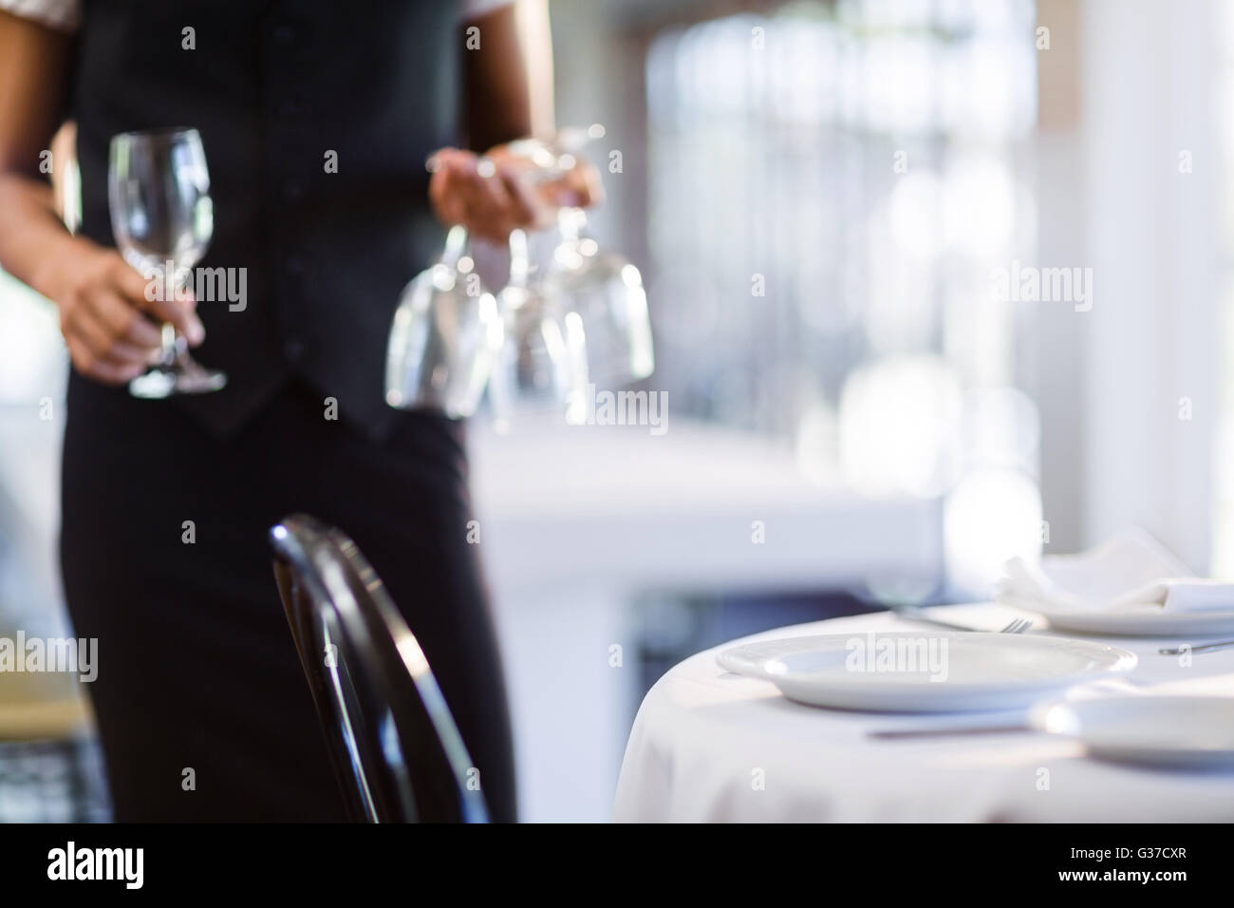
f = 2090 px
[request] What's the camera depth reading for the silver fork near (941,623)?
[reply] It's about 158 cm away.
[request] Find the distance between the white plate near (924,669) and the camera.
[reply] Its depth is about 140 cm.
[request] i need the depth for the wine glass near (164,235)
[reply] I'd estimate 174 cm.
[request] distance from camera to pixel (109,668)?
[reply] Looks like 188 cm.
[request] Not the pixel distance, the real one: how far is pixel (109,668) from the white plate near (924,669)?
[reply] roughly 82 cm
